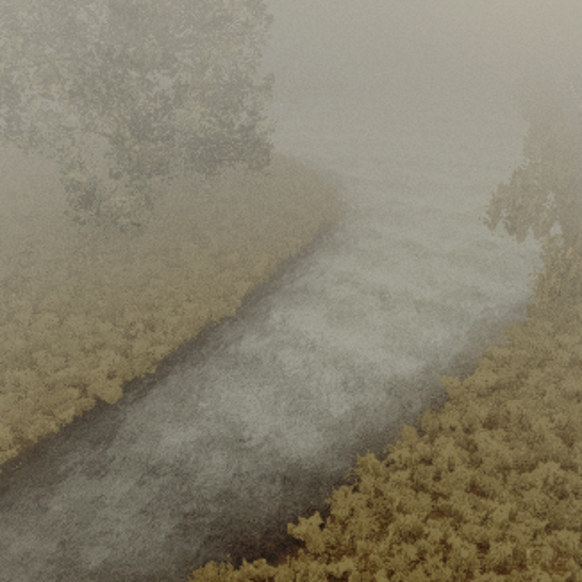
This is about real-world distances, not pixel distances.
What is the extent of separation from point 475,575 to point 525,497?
235 cm

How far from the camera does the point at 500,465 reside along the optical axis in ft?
41.6

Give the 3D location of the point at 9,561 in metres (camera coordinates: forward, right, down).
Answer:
(11.16, -5.67, 5.47)

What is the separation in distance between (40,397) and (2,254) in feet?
37.6

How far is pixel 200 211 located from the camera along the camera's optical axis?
2871cm

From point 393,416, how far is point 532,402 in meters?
3.58

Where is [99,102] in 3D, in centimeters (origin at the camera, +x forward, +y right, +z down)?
(2346, -755, -733)

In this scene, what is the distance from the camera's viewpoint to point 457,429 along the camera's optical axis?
44.7ft

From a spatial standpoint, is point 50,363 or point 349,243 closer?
point 50,363

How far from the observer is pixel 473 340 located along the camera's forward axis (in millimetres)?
18040

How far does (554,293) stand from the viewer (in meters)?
20.0

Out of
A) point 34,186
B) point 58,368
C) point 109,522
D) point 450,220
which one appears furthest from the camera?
point 34,186

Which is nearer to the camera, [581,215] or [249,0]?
[581,215]

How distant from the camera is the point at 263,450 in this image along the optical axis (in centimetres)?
1383

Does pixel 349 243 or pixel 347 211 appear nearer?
pixel 349 243

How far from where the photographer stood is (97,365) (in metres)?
17.3

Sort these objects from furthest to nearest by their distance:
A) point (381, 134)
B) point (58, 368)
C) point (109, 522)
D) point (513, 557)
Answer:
point (381, 134)
point (58, 368)
point (109, 522)
point (513, 557)

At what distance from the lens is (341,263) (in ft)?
79.2

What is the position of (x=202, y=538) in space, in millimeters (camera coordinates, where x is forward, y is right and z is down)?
(11447, -1828, 5138)

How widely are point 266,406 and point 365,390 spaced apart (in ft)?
9.26

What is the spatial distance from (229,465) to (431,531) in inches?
197
